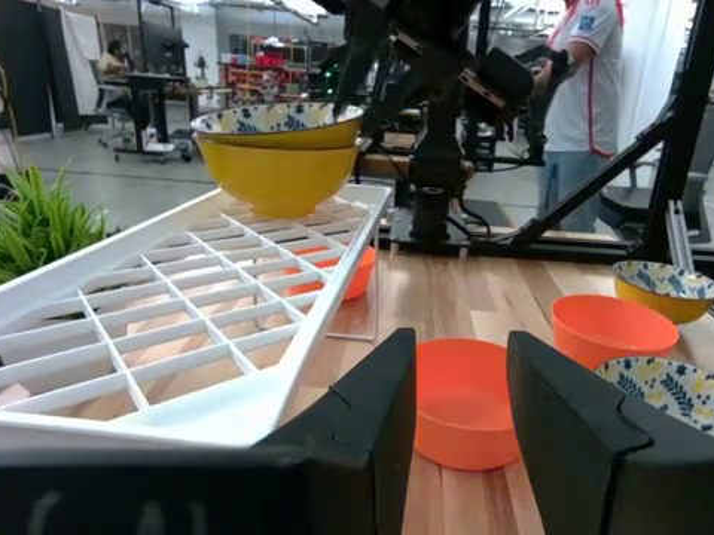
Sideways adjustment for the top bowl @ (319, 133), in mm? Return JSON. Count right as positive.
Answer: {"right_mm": -81}
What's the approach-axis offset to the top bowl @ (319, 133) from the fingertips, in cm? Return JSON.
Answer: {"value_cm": 23.1}
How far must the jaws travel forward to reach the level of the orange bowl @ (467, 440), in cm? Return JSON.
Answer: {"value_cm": 16.1}
